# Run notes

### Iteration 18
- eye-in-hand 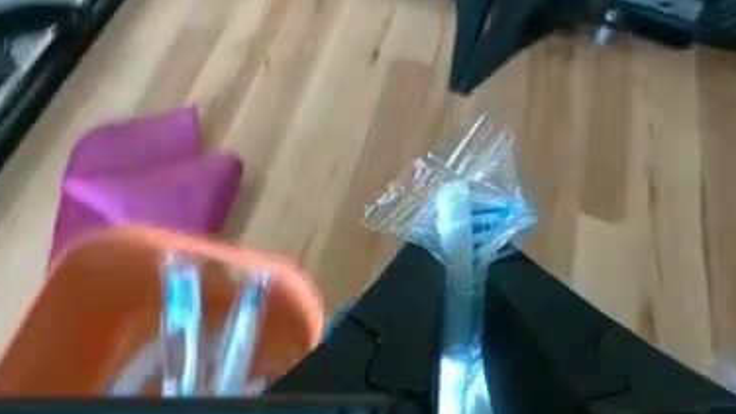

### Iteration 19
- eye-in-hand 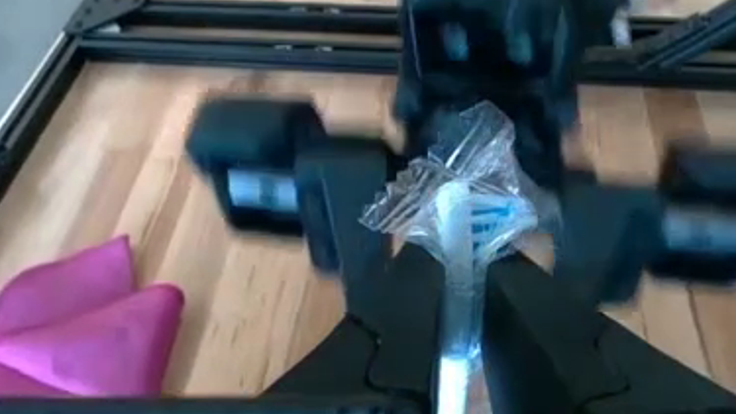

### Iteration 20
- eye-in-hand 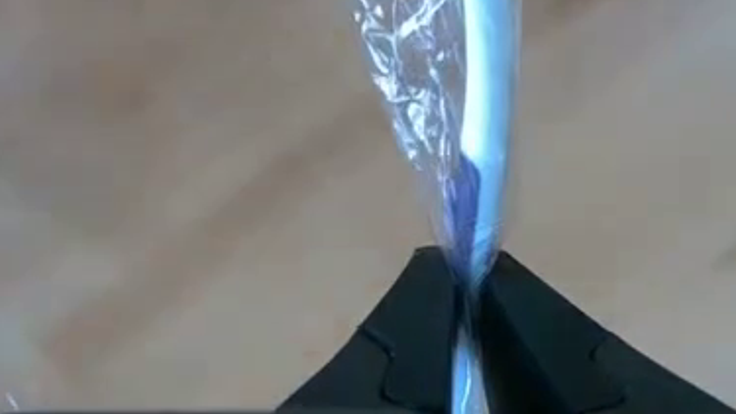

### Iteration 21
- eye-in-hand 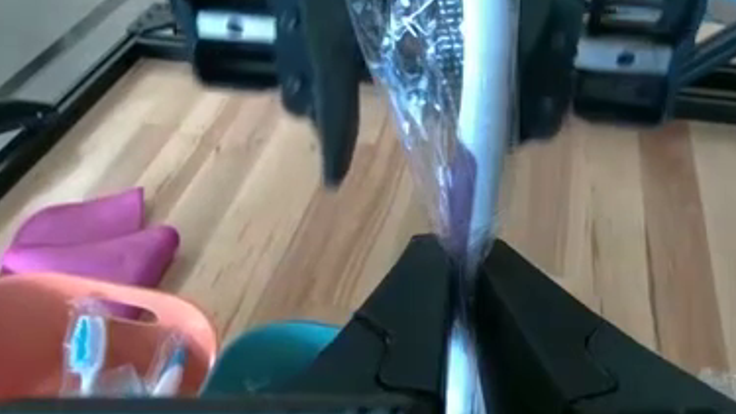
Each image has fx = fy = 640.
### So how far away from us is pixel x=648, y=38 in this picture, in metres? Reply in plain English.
Seen from the camera, pixel x=648, y=38 lies at a depth of 0.210 metres.

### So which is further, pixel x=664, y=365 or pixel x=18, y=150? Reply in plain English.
In this photo, of pixel x=664, y=365 and pixel x=18, y=150, the more distant one is pixel x=18, y=150.

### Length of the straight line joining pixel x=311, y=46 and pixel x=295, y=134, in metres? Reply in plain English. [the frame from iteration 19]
The distance separating pixel x=311, y=46 and pixel x=295, y=134 is roughly 0.393 metres.

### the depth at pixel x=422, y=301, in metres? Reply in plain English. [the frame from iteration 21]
Pixel x=422, y=301 lies at roughly 0.081 metres from the camera.

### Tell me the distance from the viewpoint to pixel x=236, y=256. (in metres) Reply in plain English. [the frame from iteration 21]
The range from the camera to pixel x=236, y=256 is 0.476 metres.

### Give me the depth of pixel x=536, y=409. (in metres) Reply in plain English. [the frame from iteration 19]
From the lens, pixel x=536, y=409 is about 0.071 metres away.

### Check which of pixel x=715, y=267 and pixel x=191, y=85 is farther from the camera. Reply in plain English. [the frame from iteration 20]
Ranking pixel x=715, y=267 and pixel x=191, y=85 by depth, the farther comes out as pixel x=715, y=267.

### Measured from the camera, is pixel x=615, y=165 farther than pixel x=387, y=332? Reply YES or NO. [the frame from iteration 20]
YES

